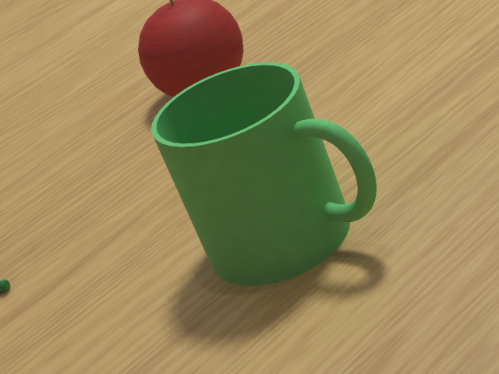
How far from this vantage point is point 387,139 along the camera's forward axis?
681 mm

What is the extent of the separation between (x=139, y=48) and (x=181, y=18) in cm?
4.3

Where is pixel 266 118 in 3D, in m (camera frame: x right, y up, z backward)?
(0.009, 0.035, -0.549)

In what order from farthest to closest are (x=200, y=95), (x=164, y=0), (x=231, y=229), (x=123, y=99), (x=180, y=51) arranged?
1. (x=164, y=0)
2. (x=123, y=99)
3. (x=180, y=51)
4. (x=200, y=95)
5. (x=231, y=229)

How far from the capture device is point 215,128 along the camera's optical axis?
0.631 m

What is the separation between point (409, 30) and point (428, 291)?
31.6 centimetres

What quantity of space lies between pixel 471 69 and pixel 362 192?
20.1cm

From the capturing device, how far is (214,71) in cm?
79.6

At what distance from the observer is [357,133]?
2.298ft

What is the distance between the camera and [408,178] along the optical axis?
634mm

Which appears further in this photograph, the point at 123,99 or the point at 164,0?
the point at 164,0

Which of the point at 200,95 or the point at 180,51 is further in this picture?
the point at 180,51

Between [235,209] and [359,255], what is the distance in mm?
74

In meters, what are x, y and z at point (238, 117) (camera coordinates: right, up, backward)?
(-0.006, 0.041, -0.632)

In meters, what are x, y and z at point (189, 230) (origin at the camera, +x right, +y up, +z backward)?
(-0.038, -0.027, -0.671)

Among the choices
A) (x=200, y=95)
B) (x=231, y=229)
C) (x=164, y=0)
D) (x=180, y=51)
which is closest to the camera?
(x=231, y=229)

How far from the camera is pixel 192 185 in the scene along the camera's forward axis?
1.874 feet

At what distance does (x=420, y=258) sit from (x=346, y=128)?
0.166 metres

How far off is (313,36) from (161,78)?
0.444 feet

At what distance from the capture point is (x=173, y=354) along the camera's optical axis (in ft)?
1.865

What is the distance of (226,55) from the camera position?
31.38 inches

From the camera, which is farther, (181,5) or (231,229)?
(181,5)

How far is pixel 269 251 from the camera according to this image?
1.906ft
